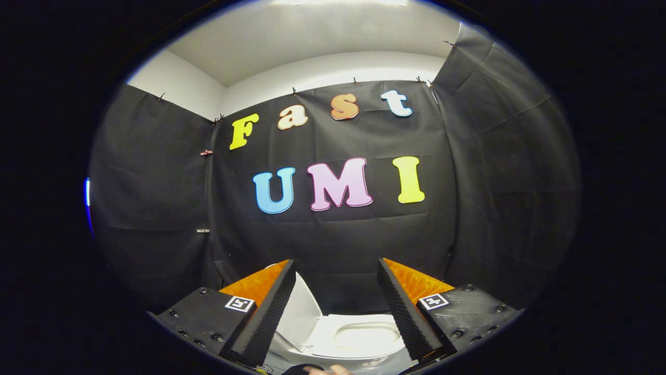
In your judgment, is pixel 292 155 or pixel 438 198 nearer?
pixel 438 198

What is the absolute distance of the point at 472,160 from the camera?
780 mm

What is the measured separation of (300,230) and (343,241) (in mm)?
259

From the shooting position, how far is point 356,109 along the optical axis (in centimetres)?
100.0

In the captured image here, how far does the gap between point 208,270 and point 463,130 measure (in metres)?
2.158

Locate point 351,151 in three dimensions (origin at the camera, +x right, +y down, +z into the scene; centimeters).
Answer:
(7.5, -28.9, 96.5)

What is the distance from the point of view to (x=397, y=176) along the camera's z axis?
2.996 feet

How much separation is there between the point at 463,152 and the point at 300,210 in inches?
43.56

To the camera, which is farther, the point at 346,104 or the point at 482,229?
the point at 346,104

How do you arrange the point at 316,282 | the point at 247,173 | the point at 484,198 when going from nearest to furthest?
the point at 484,198 < the point at 316,282 < the point at 247,173

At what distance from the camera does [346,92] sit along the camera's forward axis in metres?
1.033

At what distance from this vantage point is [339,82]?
1.095 m

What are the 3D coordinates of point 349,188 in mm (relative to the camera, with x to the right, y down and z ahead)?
(59, -36, 935)

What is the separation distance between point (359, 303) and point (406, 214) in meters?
0.708

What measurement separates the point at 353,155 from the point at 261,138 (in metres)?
0.673

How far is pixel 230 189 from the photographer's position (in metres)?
1.053

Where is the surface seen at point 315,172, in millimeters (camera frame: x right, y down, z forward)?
(-133, -145, 972)

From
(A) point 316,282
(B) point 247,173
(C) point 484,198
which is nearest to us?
(C) point 484,198

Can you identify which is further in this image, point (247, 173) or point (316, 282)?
point (247, 173)

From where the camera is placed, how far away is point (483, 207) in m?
0.703

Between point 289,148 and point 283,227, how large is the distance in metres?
0.568

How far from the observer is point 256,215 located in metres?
1.004

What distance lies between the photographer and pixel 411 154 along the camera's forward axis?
92.0 centimetres
